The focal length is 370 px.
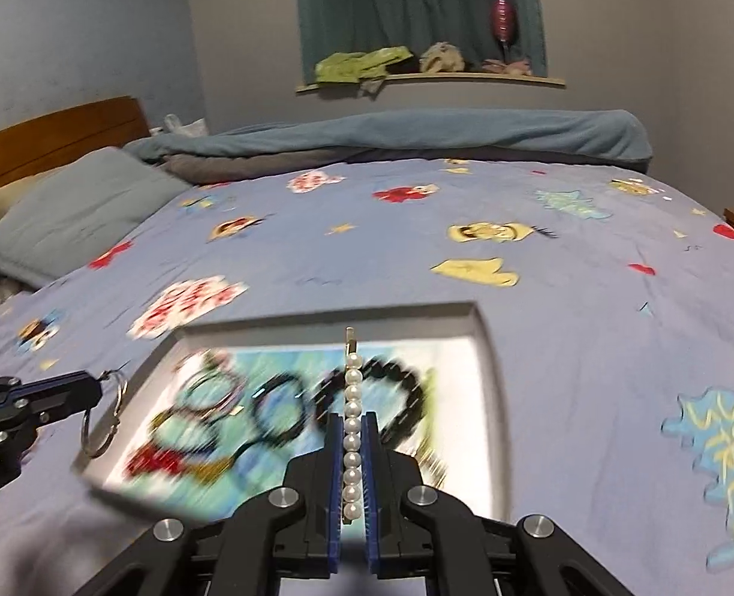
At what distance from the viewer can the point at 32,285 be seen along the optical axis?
59.5cm

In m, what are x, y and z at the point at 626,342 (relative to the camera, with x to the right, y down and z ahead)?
(0.230, 0.032, 0.266)

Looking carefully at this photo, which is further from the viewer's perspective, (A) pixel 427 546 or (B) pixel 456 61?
(B) pixel 456 61

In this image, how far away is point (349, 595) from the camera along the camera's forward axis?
13.5 centimetres

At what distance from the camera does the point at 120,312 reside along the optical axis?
45.3 cm

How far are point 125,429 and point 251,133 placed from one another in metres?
1.169

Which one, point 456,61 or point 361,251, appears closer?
point 361,251

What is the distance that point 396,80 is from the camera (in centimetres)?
191.9

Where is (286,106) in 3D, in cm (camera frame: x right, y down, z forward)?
(-48.6, -122.8, 208.2)

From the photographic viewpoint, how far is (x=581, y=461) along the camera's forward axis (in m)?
0.182

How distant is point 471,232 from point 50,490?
0.588 meters

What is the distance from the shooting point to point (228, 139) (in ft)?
3.805

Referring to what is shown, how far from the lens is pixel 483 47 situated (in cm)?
215.9

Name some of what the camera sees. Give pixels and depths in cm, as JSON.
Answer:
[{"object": "pearl hair clip", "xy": [351, 423], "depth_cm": 11.3}]

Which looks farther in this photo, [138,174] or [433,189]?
[138,174]

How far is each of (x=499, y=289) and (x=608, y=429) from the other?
0.646 ft

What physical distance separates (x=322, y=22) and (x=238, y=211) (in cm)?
190.8

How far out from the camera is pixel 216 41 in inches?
72.78
